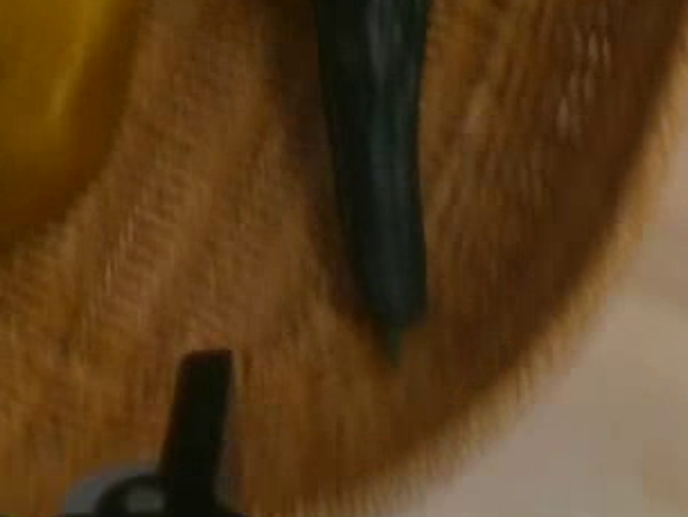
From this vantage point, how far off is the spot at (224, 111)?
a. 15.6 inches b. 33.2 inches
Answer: a
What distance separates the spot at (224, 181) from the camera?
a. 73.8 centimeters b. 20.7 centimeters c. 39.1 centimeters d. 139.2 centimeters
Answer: c
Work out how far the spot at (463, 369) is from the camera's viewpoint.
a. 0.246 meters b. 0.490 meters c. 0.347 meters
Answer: c
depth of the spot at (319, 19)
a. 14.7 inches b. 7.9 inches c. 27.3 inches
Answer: a
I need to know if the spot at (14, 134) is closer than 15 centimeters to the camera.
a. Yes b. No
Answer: b
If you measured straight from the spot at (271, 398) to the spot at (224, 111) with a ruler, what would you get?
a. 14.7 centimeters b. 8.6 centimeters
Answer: b
